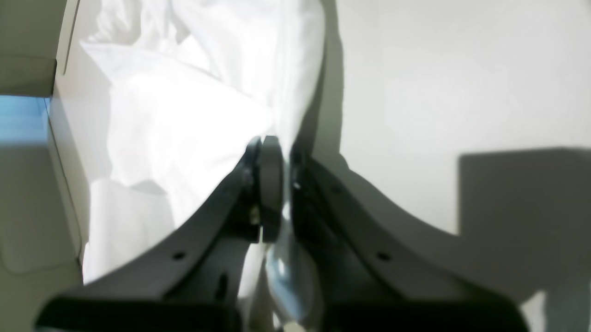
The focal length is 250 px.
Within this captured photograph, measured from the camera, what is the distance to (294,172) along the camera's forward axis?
98mm

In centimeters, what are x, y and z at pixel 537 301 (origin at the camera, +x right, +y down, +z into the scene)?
(8.0, 4.5, 8.2)

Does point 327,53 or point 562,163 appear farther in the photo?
point 327,53

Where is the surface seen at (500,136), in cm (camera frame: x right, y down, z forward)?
(7.0, -1.0, 8.5)

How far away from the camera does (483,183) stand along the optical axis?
8.9 centimetres

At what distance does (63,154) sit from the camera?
432mm

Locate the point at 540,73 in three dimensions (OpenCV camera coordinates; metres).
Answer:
(0.076, -0.029, 0.077)

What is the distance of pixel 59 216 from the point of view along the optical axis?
16.55 inches

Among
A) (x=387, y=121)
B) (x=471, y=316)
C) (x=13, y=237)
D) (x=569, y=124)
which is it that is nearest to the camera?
(x=471, y=316)

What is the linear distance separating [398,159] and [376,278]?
2.52 inches

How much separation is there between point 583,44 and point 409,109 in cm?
5.0

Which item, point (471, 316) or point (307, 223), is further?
point (307, 223)

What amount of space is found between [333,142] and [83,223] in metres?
0.443

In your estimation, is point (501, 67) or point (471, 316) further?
point (501, 67)

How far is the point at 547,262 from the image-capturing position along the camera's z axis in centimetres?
8.0

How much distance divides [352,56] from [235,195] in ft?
0.267

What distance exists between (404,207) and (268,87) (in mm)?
86

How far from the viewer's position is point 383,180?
110 millimetres

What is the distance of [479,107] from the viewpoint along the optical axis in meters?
0.088

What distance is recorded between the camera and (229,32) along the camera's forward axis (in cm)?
13.9

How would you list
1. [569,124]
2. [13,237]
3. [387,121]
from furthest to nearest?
[13,237]
[387,121]
[569,124]

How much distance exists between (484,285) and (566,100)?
2.61 inches

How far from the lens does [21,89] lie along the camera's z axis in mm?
408
